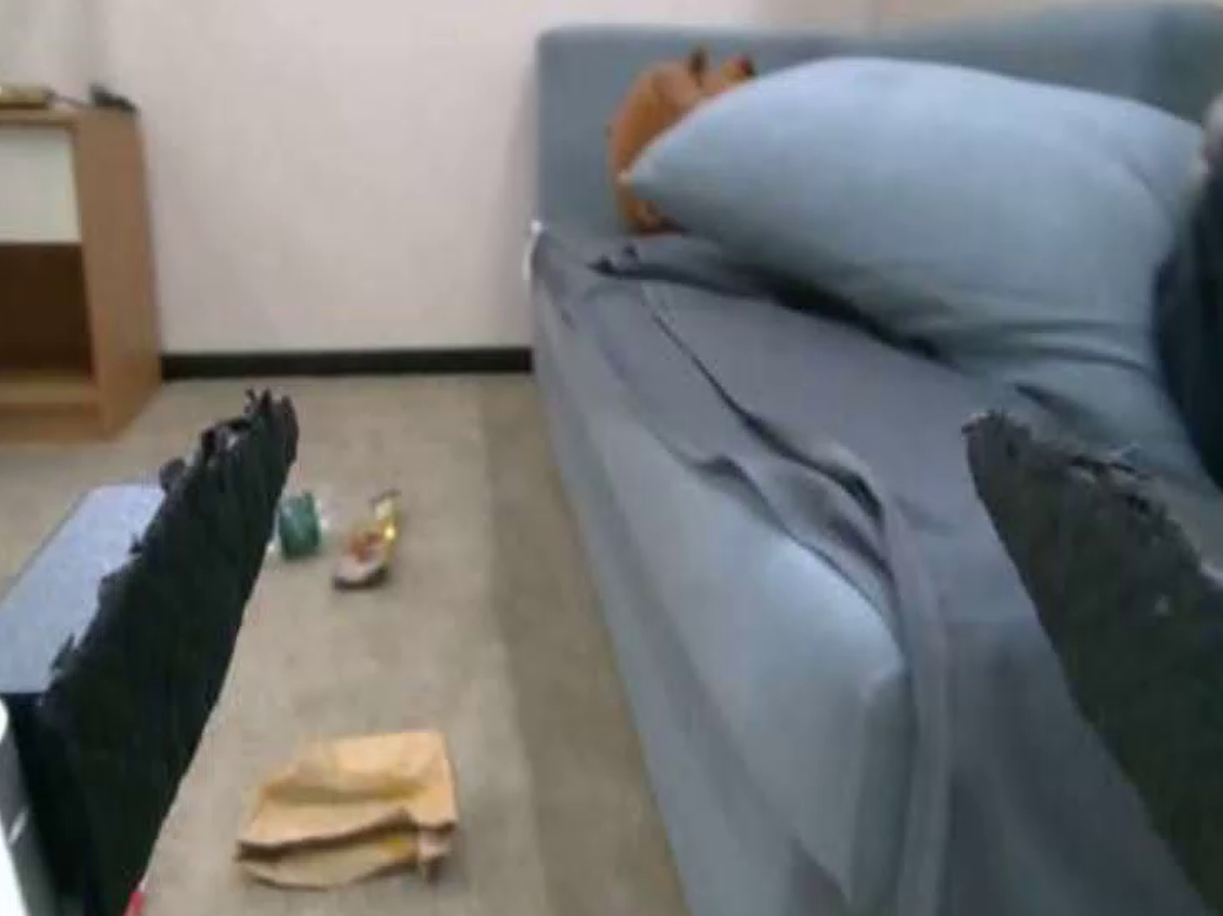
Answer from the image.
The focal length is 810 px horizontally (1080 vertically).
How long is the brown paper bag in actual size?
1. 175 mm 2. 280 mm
1
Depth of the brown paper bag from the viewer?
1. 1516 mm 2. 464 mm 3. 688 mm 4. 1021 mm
3
